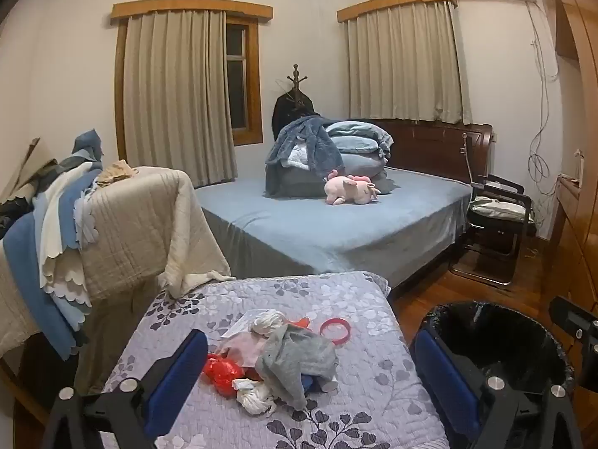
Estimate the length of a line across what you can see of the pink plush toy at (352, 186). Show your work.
Physical span ≈ 28.1 cm
Edges: (324, 187), (374, 186)
Span in the image = √((374 - 324)² + (187 - 186)²) = 50 px
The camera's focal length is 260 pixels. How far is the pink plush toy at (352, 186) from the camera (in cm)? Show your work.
Depth = focal length · physical span / span in the image = 260 · 28.1 / 50 = 146.1 cm
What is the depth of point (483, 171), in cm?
184.0
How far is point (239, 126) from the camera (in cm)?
259.9
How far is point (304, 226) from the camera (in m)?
1.097
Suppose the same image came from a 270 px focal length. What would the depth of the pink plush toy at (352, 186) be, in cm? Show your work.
Depth = focal length · physical span / span in the image = 270 · 28.1 / 50 = 151.7 cm
